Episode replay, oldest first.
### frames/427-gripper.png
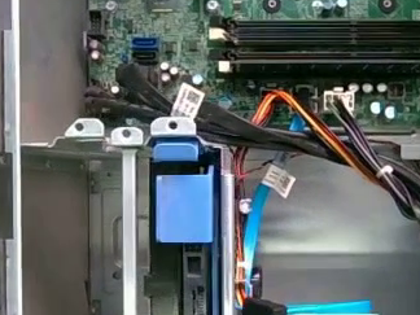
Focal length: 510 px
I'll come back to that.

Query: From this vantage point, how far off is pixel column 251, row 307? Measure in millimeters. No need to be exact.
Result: 155 millimetres.
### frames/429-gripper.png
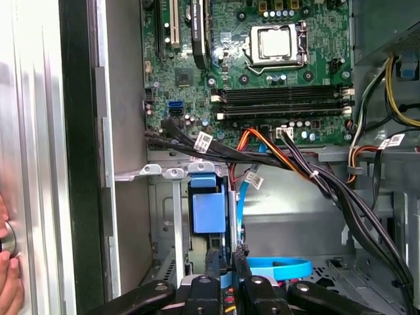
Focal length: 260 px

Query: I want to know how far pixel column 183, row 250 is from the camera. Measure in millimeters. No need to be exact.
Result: 179 millimetres.
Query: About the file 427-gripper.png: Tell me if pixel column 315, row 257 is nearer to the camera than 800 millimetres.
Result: Yes.
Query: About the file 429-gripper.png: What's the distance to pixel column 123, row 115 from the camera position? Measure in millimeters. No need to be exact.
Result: 238 millimetres.
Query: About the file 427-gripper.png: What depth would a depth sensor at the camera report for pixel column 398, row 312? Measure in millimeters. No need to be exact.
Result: 339 millimetres.
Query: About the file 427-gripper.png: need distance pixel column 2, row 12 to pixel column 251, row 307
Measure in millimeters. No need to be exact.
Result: 137 millimetres.
